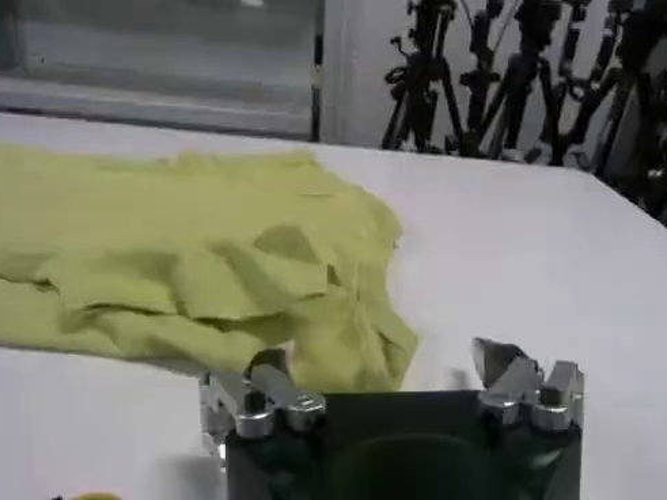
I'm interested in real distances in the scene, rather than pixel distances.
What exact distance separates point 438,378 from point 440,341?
0.03 meters

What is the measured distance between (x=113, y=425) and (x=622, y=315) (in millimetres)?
294

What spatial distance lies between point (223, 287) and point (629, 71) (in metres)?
1.25

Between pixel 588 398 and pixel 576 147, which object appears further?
pixel 576 147

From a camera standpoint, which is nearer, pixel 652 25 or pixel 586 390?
pixel 586 390

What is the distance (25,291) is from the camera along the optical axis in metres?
0.27

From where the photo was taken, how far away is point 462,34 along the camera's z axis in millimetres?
1399

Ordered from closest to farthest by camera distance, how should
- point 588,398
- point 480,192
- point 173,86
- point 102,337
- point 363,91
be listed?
point 588,398, point 102,337, point 480,192, point 173,86, point 363,91

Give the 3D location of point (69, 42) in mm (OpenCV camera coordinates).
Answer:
(-754, -595, 1376)

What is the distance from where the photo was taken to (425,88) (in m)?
1.01

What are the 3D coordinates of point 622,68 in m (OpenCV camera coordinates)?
(0.744, -0.468, 1.091)

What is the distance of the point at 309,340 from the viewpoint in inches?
8.77

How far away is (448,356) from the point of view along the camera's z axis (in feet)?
0.77

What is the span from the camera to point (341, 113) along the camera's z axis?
4.824ft

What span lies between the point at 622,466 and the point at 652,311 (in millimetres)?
152

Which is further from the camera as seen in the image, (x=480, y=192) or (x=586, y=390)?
(x=480, y=192)

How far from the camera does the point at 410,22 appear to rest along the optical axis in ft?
4.54

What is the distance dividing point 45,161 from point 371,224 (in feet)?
1.09

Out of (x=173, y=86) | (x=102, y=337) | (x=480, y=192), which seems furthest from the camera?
(x=173, y=86)

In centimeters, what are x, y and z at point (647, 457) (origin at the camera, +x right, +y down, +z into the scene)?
(13.6, 9.0, 17.9)

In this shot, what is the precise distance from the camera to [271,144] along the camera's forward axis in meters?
0.60

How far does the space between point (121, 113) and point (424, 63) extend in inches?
27.64

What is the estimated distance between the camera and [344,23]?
135.0cm
